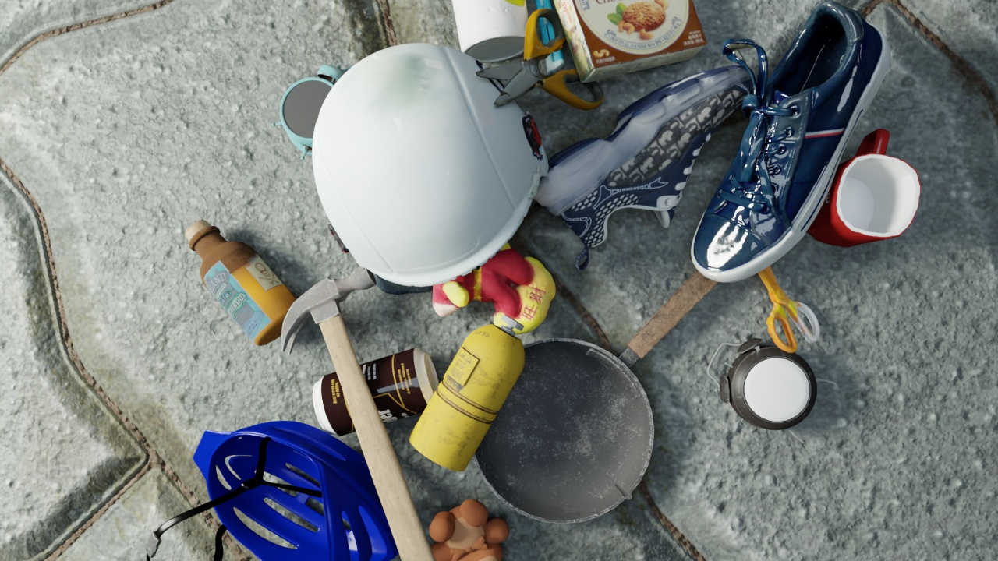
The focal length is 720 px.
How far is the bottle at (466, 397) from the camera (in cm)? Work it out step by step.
Edges: (506, 332), (432, 462)
Actual size parallel to the image plane: about 15.8 cm
Size in pixels = sqrt((506 - 432)^2 + (462 - 332)^2) = 150 px
Depth = focal length * actual size / size in pixels = 720 * 15.8 / 150 = 75.8 cm
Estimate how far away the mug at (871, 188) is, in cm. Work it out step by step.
Edges: (886, 129), (829, 244)
Actual size parallel to the image plane: about 13.4 cm
Size in pixels = sqrt((886 - 829)^2 + (244 - 129)^2) = 128 px
Depth = focal length * actual size / size in pixels = 720 * 13.4 / 128 = 75.4 cm
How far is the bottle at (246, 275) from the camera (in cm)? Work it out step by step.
Edges: (188, 225), (280, 335)
Actual size parallel to the image plane: about 16.4 cm
Size in pixels = sqrt((280 - 188)^2 + (335 - 225)^2) = 143 px
Depth = focal length * actual size / size in pixels = 720 * 16.4 / 143 = 82.6 cm
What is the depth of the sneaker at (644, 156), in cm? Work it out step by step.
Edges: (551, 212), (754, 79)
Actual size parallel to the image plane: about 26.5 cm
Size in pixels = sqrt((754 - 551)^2 + (212 - 79)^2) = 243 px
Depth = focal length * actual size / size in pixels = 720 * 26.5 / 243 = 78.5 cm
